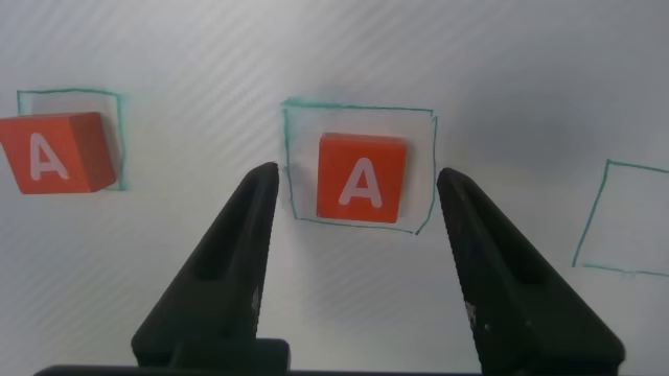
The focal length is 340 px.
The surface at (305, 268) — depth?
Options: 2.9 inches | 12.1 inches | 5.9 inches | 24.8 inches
5.9 inches
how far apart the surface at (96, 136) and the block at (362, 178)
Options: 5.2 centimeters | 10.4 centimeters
10.4 centimeters
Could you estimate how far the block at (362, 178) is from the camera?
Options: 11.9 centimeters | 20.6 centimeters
11.9 centimeters
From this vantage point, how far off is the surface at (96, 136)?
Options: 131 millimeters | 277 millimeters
131 millimeters
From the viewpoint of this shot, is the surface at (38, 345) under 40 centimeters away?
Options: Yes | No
Yes
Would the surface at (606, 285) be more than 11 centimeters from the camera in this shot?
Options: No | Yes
Yes
